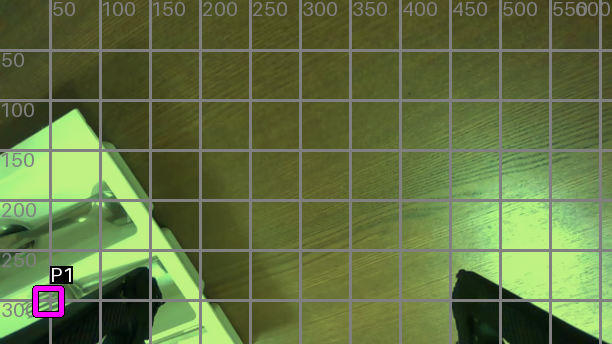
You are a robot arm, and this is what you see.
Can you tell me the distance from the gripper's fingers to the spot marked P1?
Around 445 mm.
